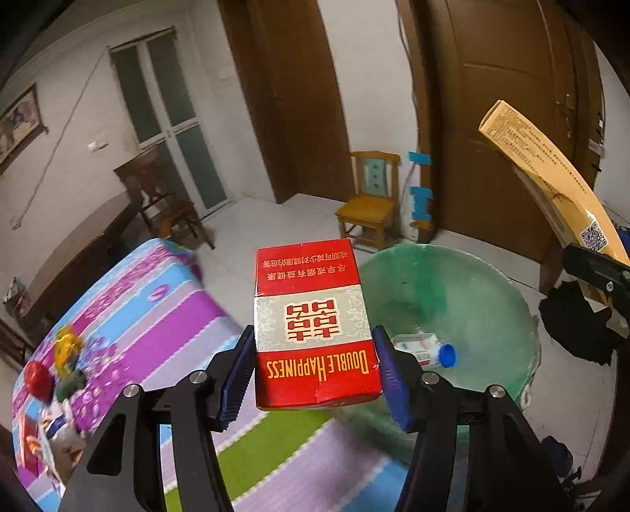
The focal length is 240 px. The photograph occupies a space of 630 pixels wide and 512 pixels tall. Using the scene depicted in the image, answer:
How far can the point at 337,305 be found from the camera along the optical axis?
11.4 cm

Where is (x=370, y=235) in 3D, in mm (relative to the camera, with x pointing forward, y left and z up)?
(1402, -327, 195)

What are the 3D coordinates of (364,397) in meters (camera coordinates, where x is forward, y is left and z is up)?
(0.093, -0.021, -0.056)

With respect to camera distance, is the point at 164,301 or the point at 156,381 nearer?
the point at 156,381

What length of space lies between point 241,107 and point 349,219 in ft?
4.44

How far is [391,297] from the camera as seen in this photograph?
33.7 cm

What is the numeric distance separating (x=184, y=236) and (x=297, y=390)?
2352 mm

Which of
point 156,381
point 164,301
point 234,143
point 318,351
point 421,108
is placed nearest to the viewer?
point 318,351

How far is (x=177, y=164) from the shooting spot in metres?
1.83

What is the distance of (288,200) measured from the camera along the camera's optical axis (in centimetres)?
211.3

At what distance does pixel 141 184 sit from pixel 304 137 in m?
1.37

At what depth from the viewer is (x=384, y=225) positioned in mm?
1130

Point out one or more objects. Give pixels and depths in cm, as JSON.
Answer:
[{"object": "green bin", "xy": [472, 291], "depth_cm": 27.6}, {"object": "striped counter", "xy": [165, 315], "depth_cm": 29.1}, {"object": "red cigarette carton", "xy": [315, 327], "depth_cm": 10.8}, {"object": "small chair", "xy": [370, 204], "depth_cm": 122.7}]

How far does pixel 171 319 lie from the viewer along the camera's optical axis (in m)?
0.28

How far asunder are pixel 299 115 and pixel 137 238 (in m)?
1.56

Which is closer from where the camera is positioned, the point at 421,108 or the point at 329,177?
the point at 421,108

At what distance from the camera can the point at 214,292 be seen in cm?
138.8

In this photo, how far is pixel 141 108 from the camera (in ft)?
4.34
